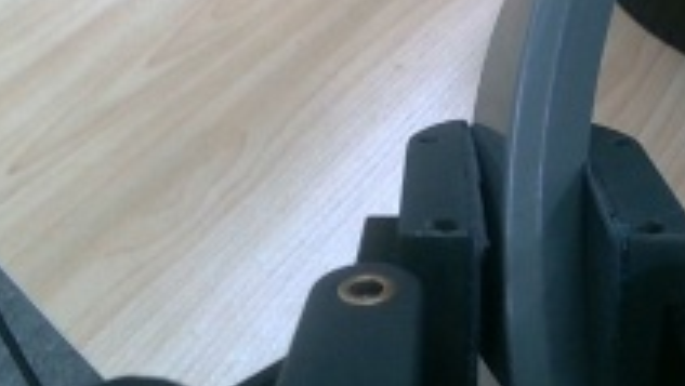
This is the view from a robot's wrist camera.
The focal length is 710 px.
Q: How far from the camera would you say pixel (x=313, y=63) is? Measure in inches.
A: 13.5 in
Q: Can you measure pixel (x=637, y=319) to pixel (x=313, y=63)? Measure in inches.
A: 11.2 in
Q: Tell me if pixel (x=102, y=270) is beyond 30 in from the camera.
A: nope
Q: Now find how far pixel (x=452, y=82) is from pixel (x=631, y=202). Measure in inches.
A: 10.3 in
